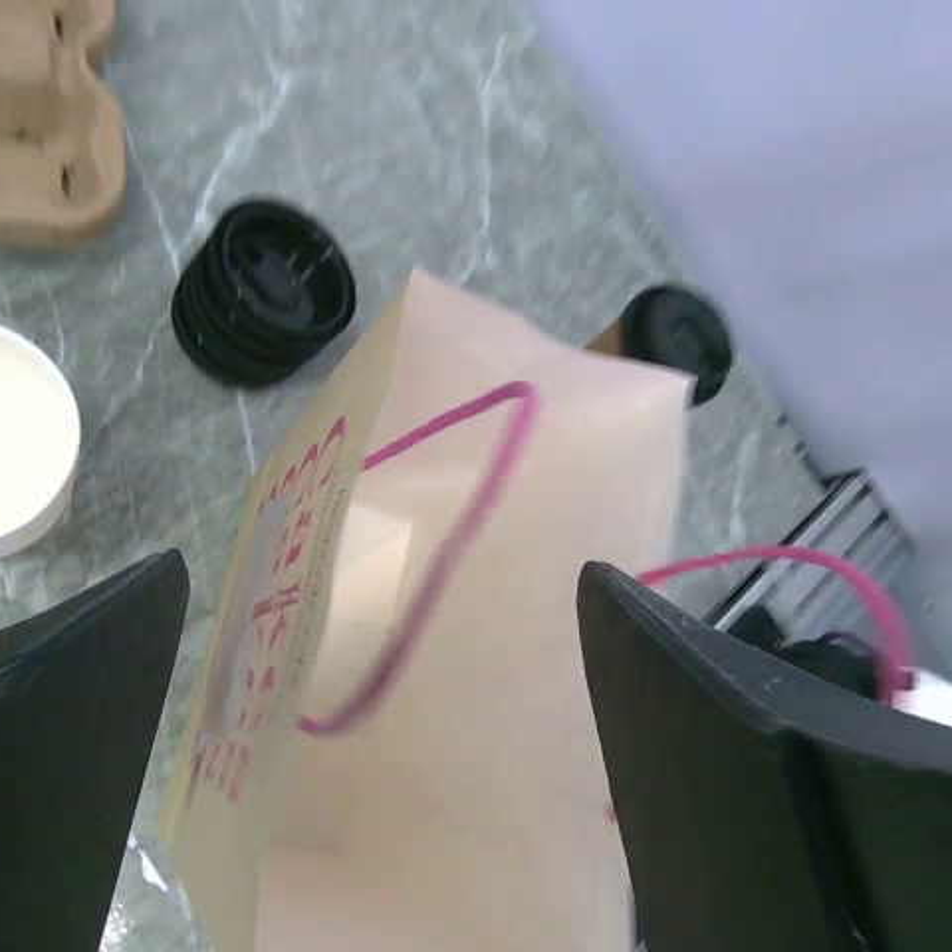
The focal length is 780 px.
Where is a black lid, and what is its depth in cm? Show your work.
Location: (671, 326)
Endpoints: (632, 302), (728, 372)
Apparent size = sqrt((728 - 632)**2 + (372 - 302)**2) = 119 px
True size ~ 8.1 cm
Distance from the camera = focal length * true size / apparent size = 780 * 8.1 / 119 = 53.1 cm
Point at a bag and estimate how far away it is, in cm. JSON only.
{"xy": [361, 808], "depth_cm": 46.1}
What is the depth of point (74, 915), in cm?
10.2
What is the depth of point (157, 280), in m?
0.488
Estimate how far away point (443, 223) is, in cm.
58.8
